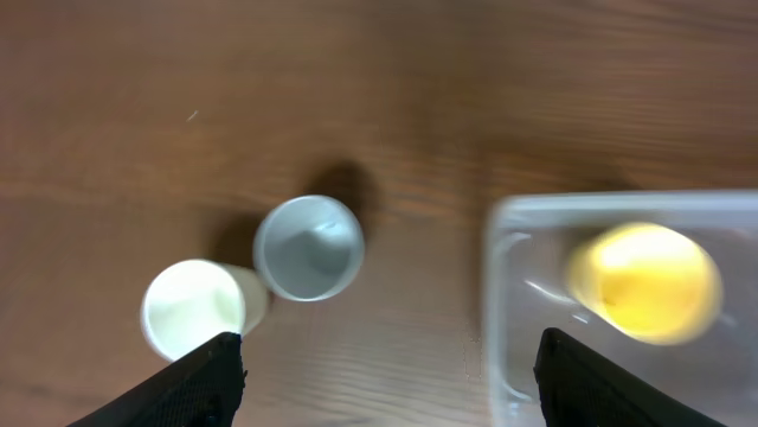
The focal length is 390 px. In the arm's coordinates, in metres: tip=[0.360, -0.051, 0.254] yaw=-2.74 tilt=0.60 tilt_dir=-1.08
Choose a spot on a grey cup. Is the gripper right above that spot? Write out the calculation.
Grey cup: pixel (309, 248)
Going straight down, the gripper lands at: (397, 289)
Offset right in the picture ≈ -0.083 m
Offset up in the picture ≈ 0.037 m
Picture right, in the arm's axes = (cos(yaw), sin(yaw)) = (cos(-2.74), sin(-2.74)) = (-0.920, -0.391)
Picture up, in the arm's axes = (-sin(yaw), cos(yaw)) = (0.391, -0.920)
Move = offset right · picture right + offset up · picture up = -0.083 · (-0.920, -0.391) + 0.037 · (0.391, -0.920) = (0.091, -0.002) m
New position = tip + move = (0.360, -0.051) + (0.091, -0.002) = (0.451, -0.053) m
Length of the move = √(0.091² + (-0.002)²) = 0.091 m
Lined up (within 0.02 m)? 0.091 ≥ 0.02, so no
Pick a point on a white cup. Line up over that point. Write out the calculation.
White cup: pixel (196, 310)
Going straight down, the gripper lands at: (397, 289)
Offset right in the picture ≈ -0.159 m
Offset up in the picture ≈ -0.015 m
Picture right, in the arm's axes = (cos(yaw), sin(yaw)) = (cos(-2.74), sin(-2.74)) = (-0.920, -0.391)
Picture up, in the arm's axes = (-sin(yaw), cos(yaw)) = (0.391, -0.920)
Move = offset right · picture right + offset up · picture up = -0.159 · (-0.920, -0.391) + (-0.015) · (0.391, -0.920) = (0.140, 0.076) m
New position = tip + move = (0.360, -0.051) + (0.140, 0.076) = (0.500, 0.025) m
Length of the move = √(0.140² + 0.076²) = 0.159 m
Lined up already (within 0.02 m)? 0.159 ≥ 0.02, so no
